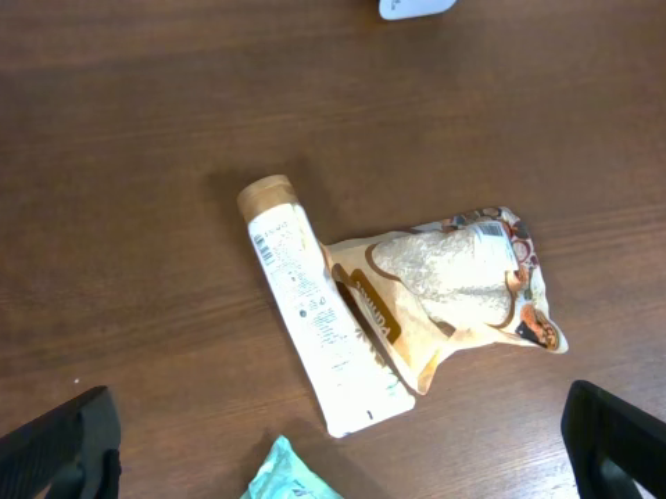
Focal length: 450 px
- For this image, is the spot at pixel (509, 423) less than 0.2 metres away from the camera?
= No
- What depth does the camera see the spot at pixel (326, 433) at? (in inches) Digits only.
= 14.6
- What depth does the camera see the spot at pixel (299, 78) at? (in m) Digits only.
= 0.443
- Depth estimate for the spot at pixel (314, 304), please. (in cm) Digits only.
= 34.6
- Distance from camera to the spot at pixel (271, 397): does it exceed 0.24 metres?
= Yes
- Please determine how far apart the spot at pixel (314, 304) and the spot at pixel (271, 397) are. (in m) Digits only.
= 0.090
